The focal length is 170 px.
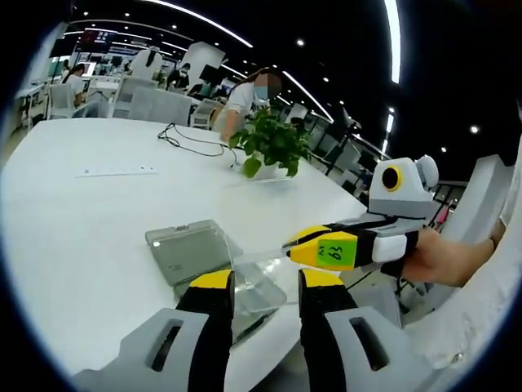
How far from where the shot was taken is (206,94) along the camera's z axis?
3026 mm

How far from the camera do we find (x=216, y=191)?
53.6cm

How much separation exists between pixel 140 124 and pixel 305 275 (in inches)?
40.80

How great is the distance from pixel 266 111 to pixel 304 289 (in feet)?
2.418

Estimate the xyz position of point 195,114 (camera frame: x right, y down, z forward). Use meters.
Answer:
(-1.090, -1.278, 2.378)

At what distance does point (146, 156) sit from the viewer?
49.8 cm

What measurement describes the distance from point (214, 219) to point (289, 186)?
22.45 inches

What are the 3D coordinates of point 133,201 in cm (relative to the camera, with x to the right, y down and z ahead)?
(-31.1, 1.5, 32.1)

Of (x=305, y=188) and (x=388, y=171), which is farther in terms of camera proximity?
(x=305, y=188)

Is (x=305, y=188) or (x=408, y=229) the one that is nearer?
(x=408, y=229)

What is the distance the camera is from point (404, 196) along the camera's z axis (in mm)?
131

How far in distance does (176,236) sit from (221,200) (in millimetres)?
235

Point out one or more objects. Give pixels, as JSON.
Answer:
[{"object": "divider", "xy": [261, 257]}]

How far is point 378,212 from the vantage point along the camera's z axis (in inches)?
6.60

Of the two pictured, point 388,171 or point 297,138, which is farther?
point 297,138

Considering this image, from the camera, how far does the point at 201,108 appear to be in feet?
7.868

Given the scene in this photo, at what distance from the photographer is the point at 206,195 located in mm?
497

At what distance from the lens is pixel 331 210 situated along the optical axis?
0.909 meters
